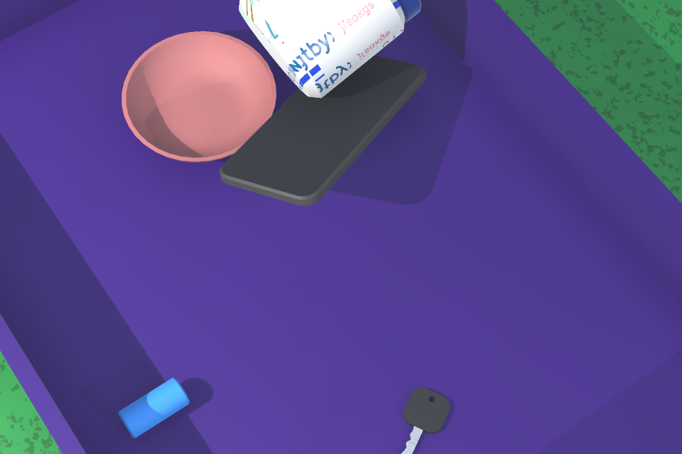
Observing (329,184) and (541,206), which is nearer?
(329,184)

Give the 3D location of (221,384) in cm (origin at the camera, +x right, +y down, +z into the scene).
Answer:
(-7.7, 10.2, 76.9)

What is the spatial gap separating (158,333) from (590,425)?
0.29 m

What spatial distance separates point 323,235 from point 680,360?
25.2 cm

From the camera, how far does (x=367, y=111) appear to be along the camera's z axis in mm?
814

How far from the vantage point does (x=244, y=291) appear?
79.9 centimetres

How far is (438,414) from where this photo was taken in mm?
760

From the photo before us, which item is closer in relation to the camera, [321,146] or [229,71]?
[321,146]

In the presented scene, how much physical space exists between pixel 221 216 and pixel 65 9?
216 mm

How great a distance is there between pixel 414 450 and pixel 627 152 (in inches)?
9.30

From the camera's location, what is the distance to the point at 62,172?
0.84 meters

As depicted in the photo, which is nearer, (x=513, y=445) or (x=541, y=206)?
(x=513, y=445)

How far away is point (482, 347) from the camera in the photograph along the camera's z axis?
784mm

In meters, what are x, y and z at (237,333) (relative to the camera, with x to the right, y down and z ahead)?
(-0.068, 0.070, 0.786)

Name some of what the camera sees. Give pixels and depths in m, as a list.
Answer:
- cylinder (153,407): 0.742 m
- phone (322,133): 0.802 m

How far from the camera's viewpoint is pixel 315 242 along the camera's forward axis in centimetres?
81.6

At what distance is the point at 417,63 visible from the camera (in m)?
0.88

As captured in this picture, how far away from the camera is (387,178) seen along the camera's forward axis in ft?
2.75
